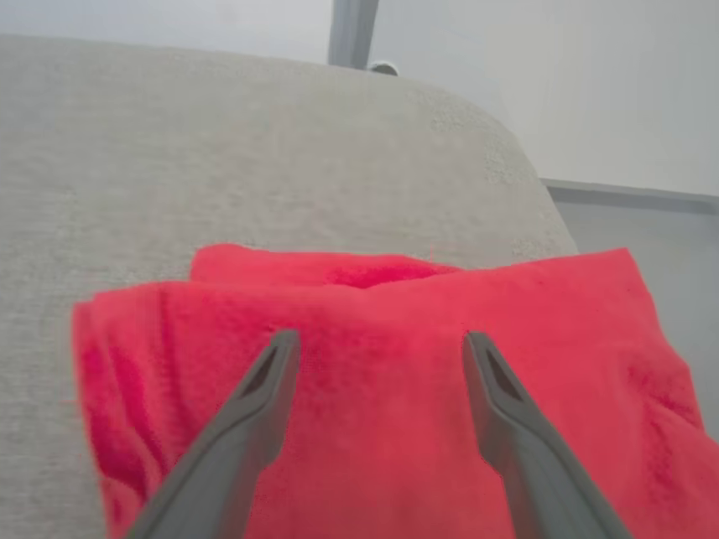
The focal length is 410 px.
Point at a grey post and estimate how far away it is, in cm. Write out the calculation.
Pixel: (352, 13)
Edge pixels: (332, 16), (375, 20)
Size in the image = sqrt((375 - 332)^2 + (20 - 16)^2) = 43 px
Actual size: about 4.6 cm
Distance from the camera = focal length * actual size / size in the image = 410 * 4.6 / 43 = 43.9 cm
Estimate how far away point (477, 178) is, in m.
0.268
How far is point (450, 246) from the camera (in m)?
0.221
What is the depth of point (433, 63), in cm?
50.0
